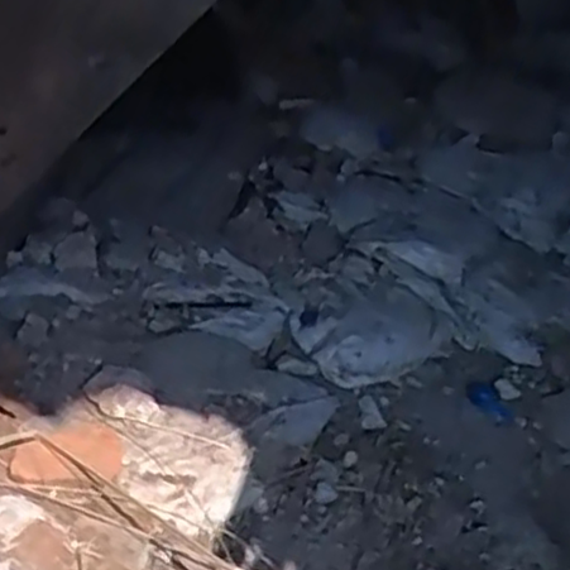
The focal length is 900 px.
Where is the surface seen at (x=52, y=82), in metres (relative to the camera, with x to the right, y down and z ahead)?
(-0.242, -0.210, 0.940)

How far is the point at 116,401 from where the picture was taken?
143.9 centimetres

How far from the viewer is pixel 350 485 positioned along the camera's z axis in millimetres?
1531

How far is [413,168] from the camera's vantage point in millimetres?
2302

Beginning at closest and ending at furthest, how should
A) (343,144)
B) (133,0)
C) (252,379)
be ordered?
(133,0)
(252,379)
(343,144)

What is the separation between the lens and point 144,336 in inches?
64.60

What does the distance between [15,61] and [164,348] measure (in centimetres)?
77.5

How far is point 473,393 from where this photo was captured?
5.779ft

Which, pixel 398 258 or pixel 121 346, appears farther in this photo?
pixel 398 258

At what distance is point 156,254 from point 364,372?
1.599ft

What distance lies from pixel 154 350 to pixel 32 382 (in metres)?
0.23

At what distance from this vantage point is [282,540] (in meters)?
1.42

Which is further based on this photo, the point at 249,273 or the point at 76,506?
the point at 249,273

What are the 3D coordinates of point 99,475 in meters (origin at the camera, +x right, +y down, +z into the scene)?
(-0.270, 0.277, 1.294)

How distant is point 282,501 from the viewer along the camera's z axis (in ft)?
4.78

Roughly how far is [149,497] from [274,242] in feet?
2.78

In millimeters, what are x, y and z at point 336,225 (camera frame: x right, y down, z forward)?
(118, -135, 2088)

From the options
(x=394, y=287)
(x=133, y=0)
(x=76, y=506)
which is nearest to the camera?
(x=133, y=0)

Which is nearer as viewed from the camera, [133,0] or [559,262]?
[133,0]

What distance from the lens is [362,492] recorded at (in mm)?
1525

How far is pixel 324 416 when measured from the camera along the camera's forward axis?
1.63 m

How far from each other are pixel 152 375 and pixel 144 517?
1.009 feet

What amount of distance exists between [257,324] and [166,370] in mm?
222
